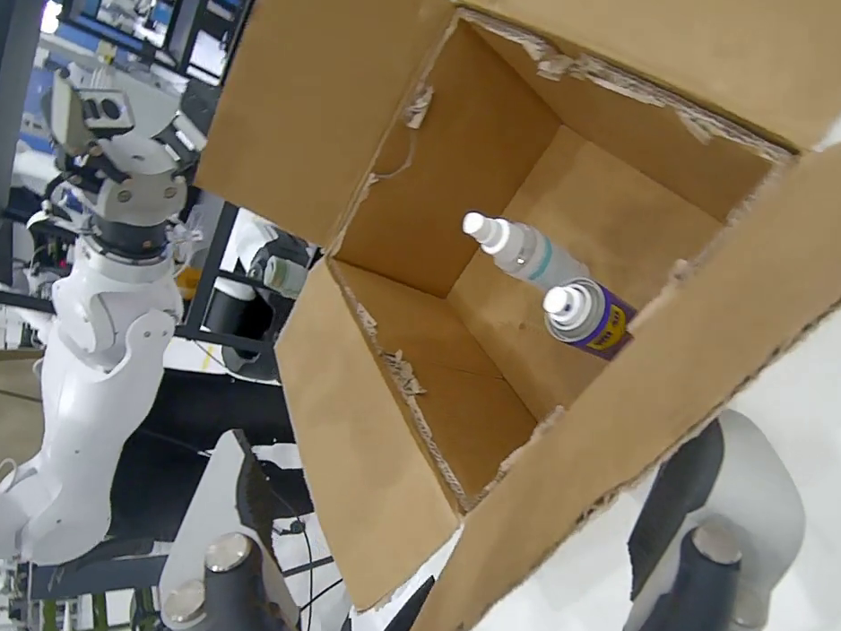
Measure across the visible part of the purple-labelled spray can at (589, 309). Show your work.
True span ≈ 4.5 cm
Edges: (574, 347), (600, 284)
Apparent span = √((600 − 574)² + (347 − 284)²) = 68 px
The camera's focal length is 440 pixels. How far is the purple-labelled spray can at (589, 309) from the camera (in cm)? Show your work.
Distance = focal length × true span / apparent span = 440 × 4.5 / 68 = 29.1 cm
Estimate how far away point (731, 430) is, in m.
0.088
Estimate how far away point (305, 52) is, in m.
0.318
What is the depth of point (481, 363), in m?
0.435
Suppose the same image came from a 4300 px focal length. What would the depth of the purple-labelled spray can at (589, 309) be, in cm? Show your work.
Distance = focal length × true span / apparent span = 4300 × 4.5 / 68 = 284.6 cm
